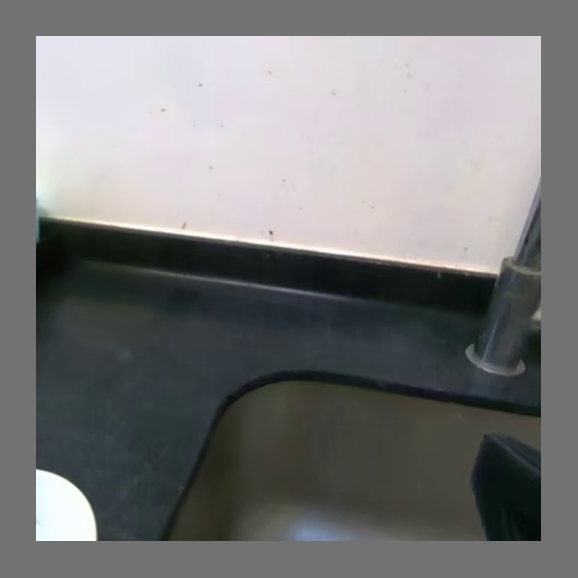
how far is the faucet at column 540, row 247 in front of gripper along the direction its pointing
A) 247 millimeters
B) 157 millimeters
A
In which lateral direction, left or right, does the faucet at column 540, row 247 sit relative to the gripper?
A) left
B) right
B
